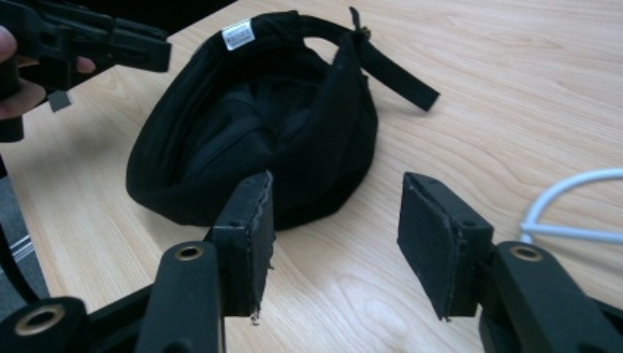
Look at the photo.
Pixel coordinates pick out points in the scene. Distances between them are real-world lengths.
[INFO] the spot at 207,146 distance from the spot at 34,62: 13.0 cm.
[INFO] depth of the spot at 420,322: 15.2 cm.
[INFO] viewer distance to the spot at 106,227: 22.8 cm.
[INFO] farther from lens, the spot at 622,222 or the spot at 204,30: The spot at 204,30.
[INFO] lens-to-spot at 124,78 distance: 37.5 cm.
[INFO] the spot at 207,146 depth (from camera): 22.2 cm.
[INFO] lens-to-spot at 34,62 distance: 21.6 cm.
